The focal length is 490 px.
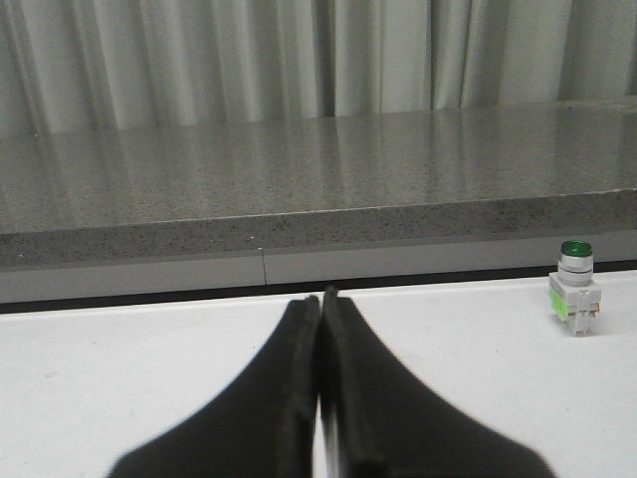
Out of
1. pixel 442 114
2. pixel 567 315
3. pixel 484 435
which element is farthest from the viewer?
pixel 442 114

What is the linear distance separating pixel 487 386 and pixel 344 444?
35.6 centimetres

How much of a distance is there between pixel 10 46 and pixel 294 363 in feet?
4.106

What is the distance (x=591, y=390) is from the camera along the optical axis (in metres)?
0.374

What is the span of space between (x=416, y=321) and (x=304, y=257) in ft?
0.455

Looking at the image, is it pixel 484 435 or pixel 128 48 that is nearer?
pixel 484 435

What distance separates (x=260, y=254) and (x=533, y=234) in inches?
11.65

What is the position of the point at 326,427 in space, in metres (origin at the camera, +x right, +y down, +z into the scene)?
(0.002, 0.043, 0.099)

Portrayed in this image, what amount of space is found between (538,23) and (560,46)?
7.1 centimetres

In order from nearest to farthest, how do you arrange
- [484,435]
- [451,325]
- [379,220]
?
[484,435] → [451,325] → [379,220]

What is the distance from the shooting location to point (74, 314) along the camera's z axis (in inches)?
21.16

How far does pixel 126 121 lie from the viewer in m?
1.121

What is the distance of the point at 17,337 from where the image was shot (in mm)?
501

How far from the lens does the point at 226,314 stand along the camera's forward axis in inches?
20.35

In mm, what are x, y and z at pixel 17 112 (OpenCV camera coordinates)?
(-683, -237, 1114)

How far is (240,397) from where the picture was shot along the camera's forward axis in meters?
0.076

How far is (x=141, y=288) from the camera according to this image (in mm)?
547

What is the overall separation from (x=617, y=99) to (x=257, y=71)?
2.569 feet

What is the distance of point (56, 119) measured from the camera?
110.6cm

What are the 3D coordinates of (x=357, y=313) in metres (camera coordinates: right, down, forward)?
(0.009, 0.022, 0.111)

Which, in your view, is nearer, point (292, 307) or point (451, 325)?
point (292, 307)

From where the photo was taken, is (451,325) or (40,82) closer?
(451,325)

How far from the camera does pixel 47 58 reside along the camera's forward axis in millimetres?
1060
